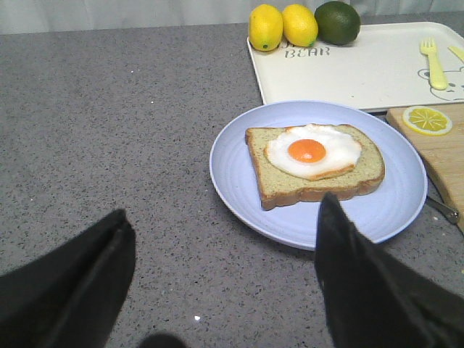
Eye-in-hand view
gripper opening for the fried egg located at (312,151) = 4in
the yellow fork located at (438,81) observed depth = 21in
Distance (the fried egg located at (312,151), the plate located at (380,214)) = 4in
